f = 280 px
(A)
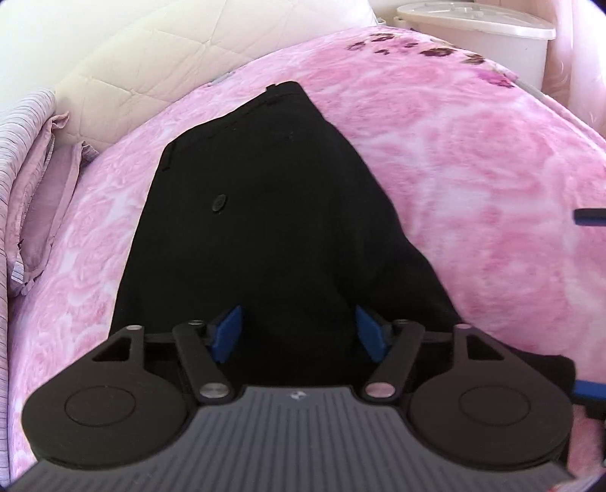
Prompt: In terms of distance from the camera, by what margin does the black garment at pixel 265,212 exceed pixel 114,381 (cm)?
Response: 14.7

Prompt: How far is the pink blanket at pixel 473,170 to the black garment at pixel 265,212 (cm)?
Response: 15.9

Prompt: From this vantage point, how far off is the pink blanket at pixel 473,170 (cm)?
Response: 17.3

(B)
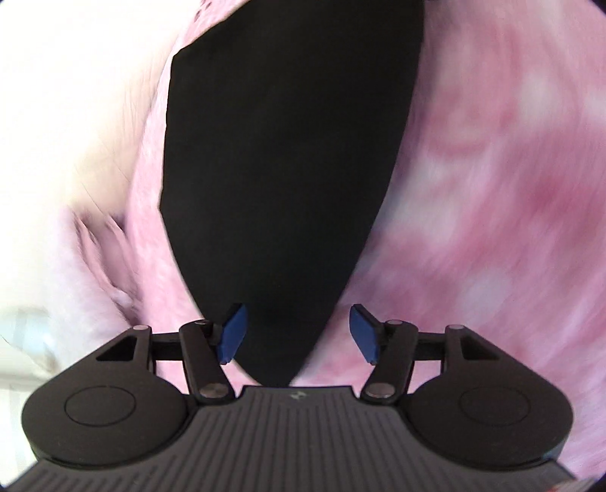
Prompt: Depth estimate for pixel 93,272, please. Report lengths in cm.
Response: 57.9

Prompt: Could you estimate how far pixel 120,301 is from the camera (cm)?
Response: 56.4

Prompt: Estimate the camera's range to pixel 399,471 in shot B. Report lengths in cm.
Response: 3.5

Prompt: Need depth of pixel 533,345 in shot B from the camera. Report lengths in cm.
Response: 8.7

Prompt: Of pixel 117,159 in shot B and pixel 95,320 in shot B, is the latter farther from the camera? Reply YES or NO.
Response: NO

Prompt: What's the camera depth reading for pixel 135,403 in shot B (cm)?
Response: 4.9

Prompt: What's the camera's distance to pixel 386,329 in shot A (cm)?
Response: 9.7

